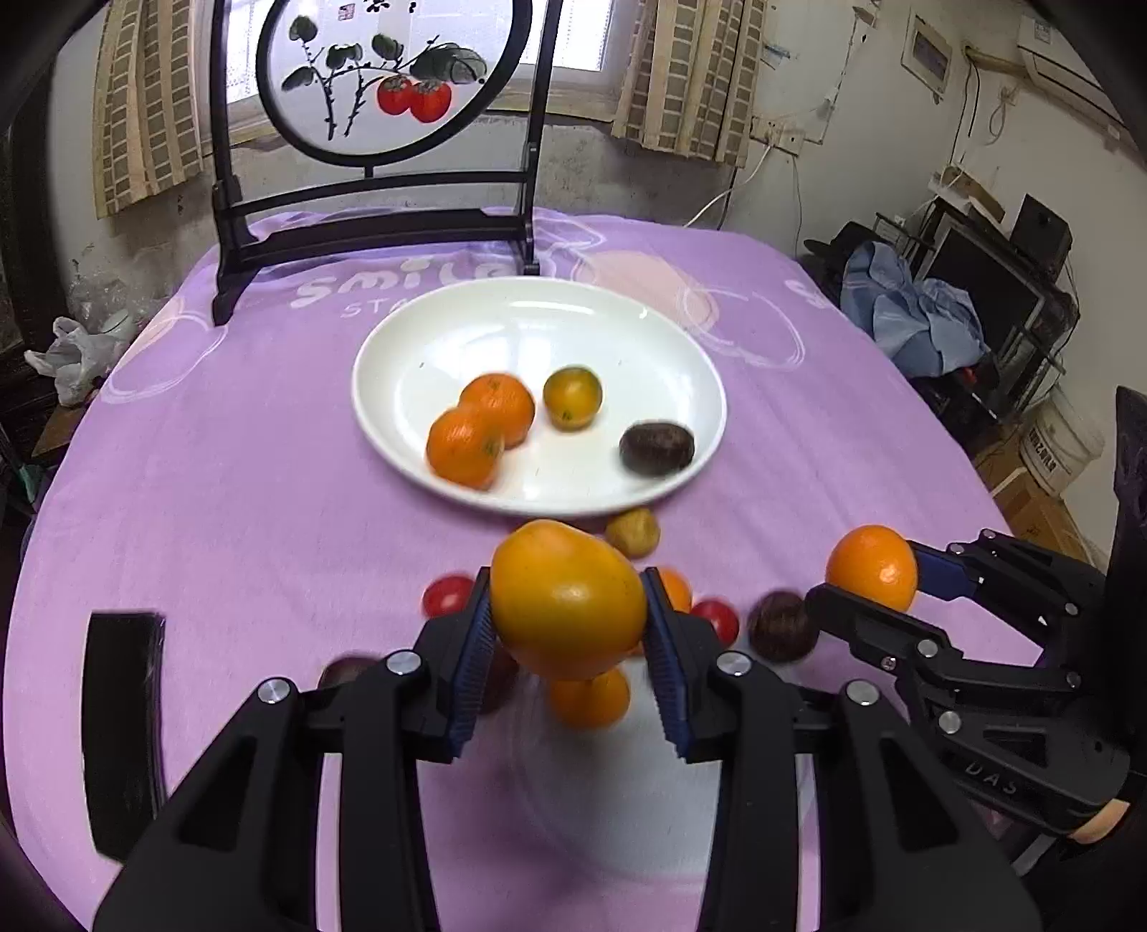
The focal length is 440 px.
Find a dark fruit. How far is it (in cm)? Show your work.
Pixel: (657, 449)
Opposite edges: (618, 449), (695, 449)
Size in the image = 695 - 618 = 77 px
True size ~ 4.5 cm
Depth = focal length * true size / size in the image = 440 * 4.5 / 77 = 25.7 cm
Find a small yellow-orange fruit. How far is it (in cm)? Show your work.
Pixel: (572, 398)
Opposite edges: (573, 365), (573, 431)
Size in the image = 431 - 365 = 66 px
True size ~ 4.2 cm
Depth = focal length * true size / size in the image = 440 * 4.2 / 66 = 28.0 cm
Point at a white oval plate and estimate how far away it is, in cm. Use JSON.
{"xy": [431, 345], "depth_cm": 32.7}
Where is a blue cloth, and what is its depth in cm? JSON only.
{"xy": [911, 309], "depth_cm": 81.8}
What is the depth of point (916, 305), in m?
0.835
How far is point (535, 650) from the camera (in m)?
0.096
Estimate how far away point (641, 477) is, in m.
0.262
